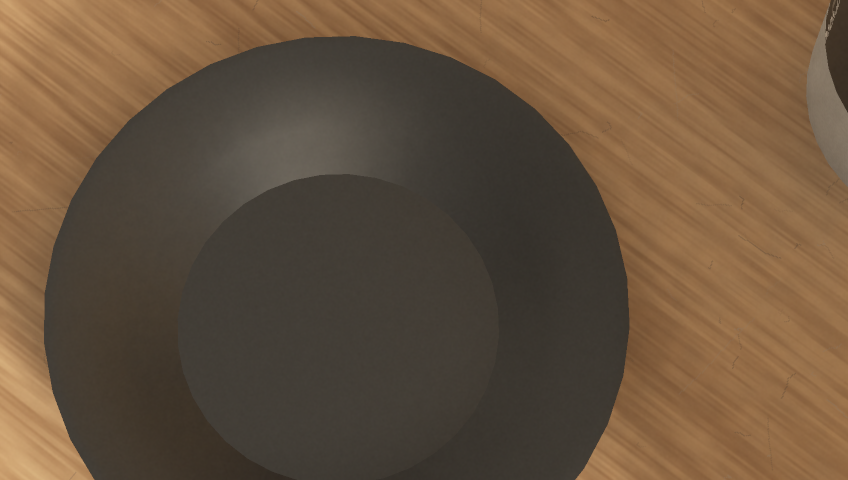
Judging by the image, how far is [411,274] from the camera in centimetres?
78.6

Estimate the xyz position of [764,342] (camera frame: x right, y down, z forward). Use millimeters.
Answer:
(89, 27, 785)

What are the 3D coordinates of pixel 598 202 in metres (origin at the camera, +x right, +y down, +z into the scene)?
(0.045, -0.010, 0.775)

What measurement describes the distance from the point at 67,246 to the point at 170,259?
0.093 feet

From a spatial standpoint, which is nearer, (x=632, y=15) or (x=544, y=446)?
(x=544, y=446)

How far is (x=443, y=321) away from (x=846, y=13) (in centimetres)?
13.4

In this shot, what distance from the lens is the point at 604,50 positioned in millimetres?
809

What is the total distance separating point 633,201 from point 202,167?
11.4cm

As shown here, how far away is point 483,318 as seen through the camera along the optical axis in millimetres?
783

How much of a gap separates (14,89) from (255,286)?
86mm

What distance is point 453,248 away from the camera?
0.788 m

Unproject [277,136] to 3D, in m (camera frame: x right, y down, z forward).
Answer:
(-0.038, -0.027, 0.791)

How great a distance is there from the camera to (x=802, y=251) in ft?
2.600

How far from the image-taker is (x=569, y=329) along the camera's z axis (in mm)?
772

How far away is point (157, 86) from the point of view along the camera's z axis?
805 mm

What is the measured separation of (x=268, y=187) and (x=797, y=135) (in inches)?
5.57

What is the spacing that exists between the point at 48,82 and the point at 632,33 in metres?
0.157

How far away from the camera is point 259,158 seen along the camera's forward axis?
0.791 m

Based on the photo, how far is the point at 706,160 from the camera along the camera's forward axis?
2.624ft
